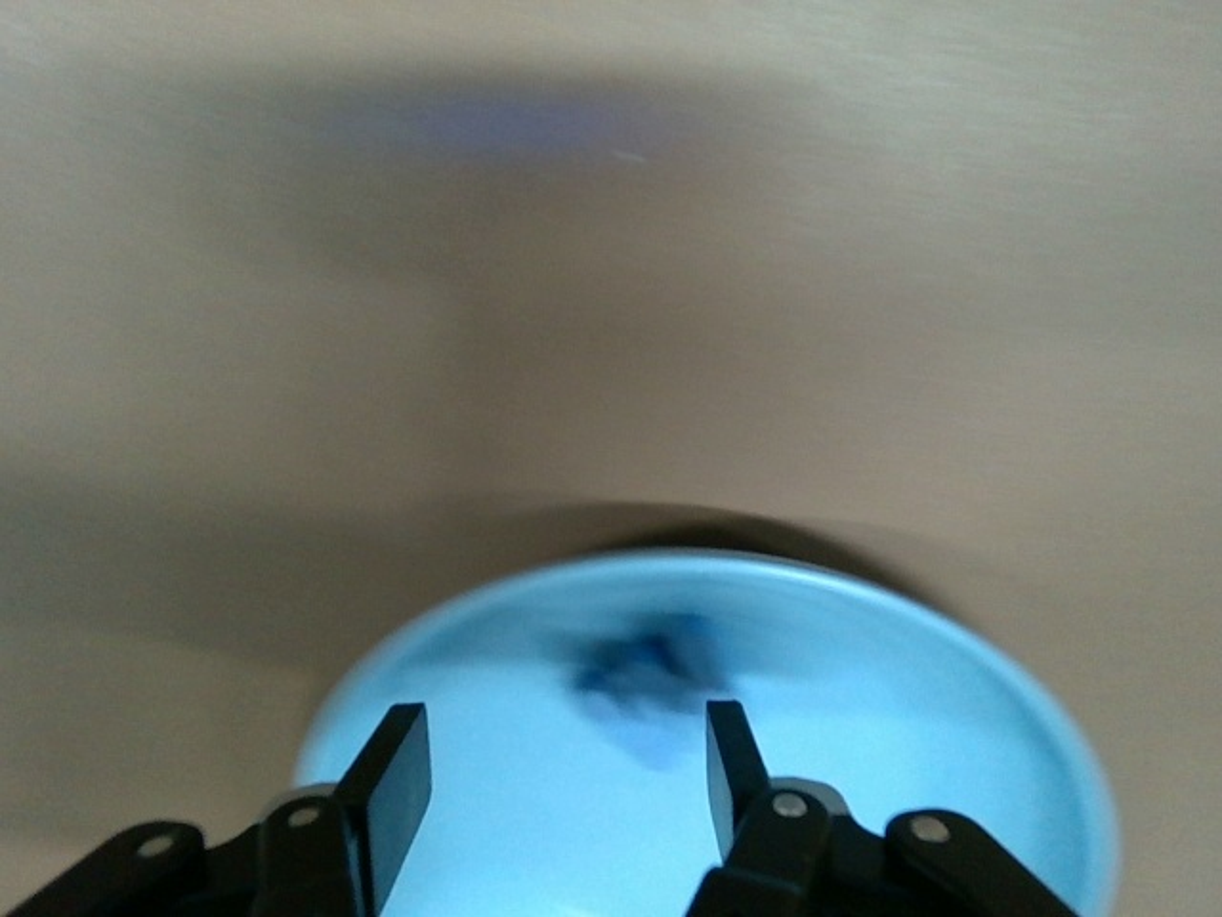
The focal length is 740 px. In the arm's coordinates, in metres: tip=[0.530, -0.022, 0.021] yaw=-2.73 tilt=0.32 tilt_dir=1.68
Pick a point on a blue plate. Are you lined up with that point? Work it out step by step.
Blue plate: at (917, 726)
Spot straight below the gripper: (577, 677)
Gap right in the image ≈ 0.081 m
Gap up in the image ≈ -0.009 m
Image right, in the arm's axes = (cos(yaw), sin(yaw)) = (cos(-2.73), sin(-2.73)) = (-0.916, -0.400)
Image up, in the arm's axes = (-sin(yaw), cos(yaw)) = (0.400, -0.916)
Move = gap right · image right + gap up · image up = 0.081 · (-0.916, -0.400) + (-0.009) · (0.400, -0.916) = (-0.078, -0.024) m
New position = tip + move = (0.530, -0.022) + (-0.078, -0.024) = (0.452, -0.046) m
Length of the move = √((-0.078)² + (-0.024)²) = 0.082 m
Lined up (within 0.02 m)? 0.082 ≥ 0.02, so no
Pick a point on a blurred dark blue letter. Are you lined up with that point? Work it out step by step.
Blurred dark blue letter: at (640, 669)
Spot straight below the gripper: (577, 677)
Gap right in the image ≈ 0.016 m
Gap up in the image ≈ 0.003 m
Image right, in the arm's axes = (cos(yaw), sin(yaw)) = (cos(-2.73), sin(-2.73)) = (-0.916, -0.400)
Image up, in the arm's axes = (-sin(yaw), cos(yaw)) = (0.400, -0.916)
Move = gap right · image right + gap up · image up = 0.016 · (-0.916, -0.400) + 0.003 · (0.400, -0.916) = (-0.013, -0.009) m
New position = tip + move = (0.530, -0.022) + (-0.013, -0.009) = (0.517, -0.031) m
Length of the move = √((-0.013)² + (-0.009)²) = 0.016 m
Lined up (within 0.02 m)? 0.016 < 0.02, so yes
